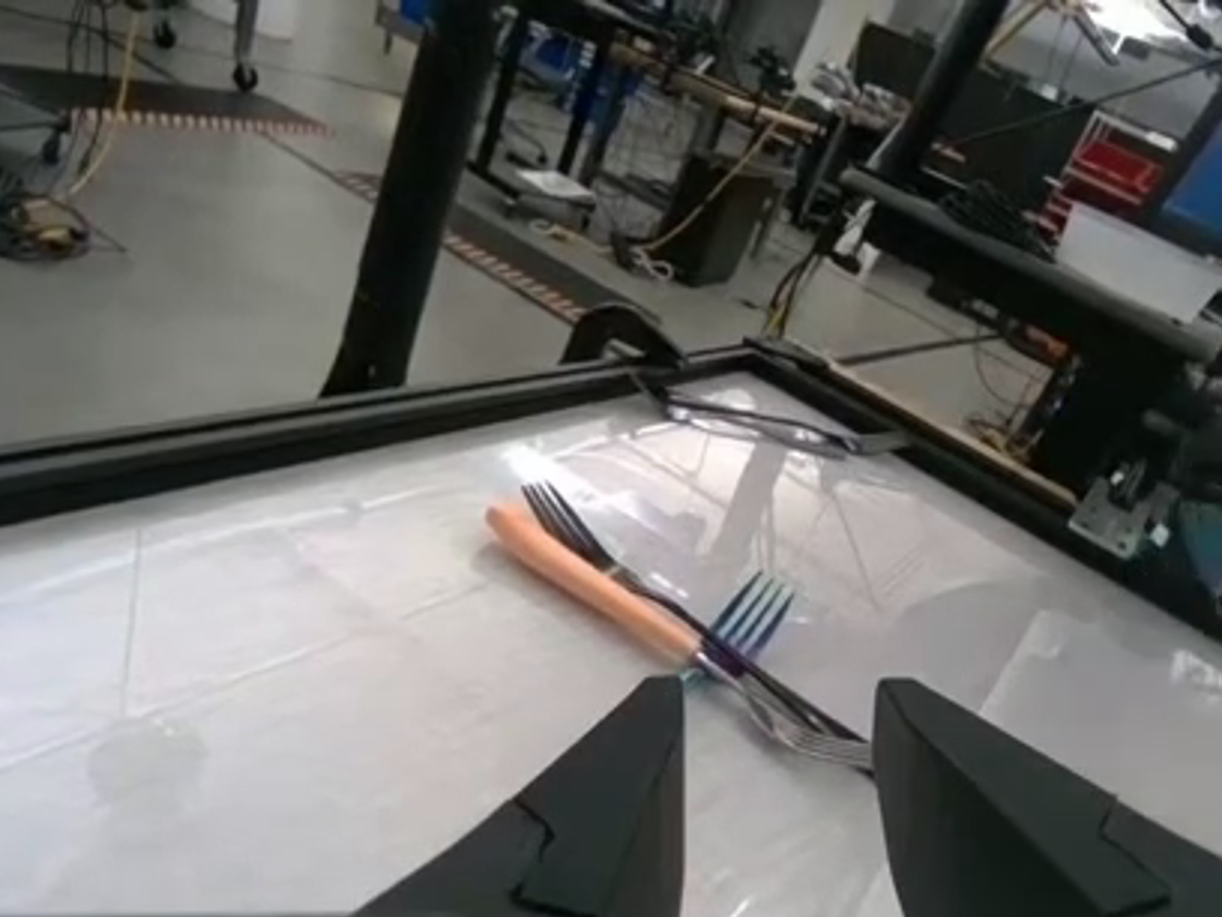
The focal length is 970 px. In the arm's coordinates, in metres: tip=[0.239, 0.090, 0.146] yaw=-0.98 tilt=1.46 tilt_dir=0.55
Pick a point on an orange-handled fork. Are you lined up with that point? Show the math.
Orange-handled fork: pixel (600, 579)
Where the gripper would land if lowered vertically: below the image
Gap right in the image ≈ -0.002 m
Gap up in the image ≈ 0.273 m
Image right, in the arm's axes = (cos(yaw), sin(yaw)) = (cos(-0.98), sin(-0.98)) = (0.557, -0.830)
Image up, in the arm's axes = (-sin(yaw), cos(yaw)) = (0.830, 0.557)
Move = gap right * image right + gap up * image up = -0.002 * (0.557, -0.830) + 0.273 * (0.830, 0.557) = (0.225, 0.154) m
New position = tip + move = (0.239, 0.090) + (0.225, 0.154) = (0.464, 0.244) m
Distance to move = sqrt(0.225^2 + 0.154^2) = 0.273 m
Lined up (within 0.02 m)? 0.273 >= 0.02, so no
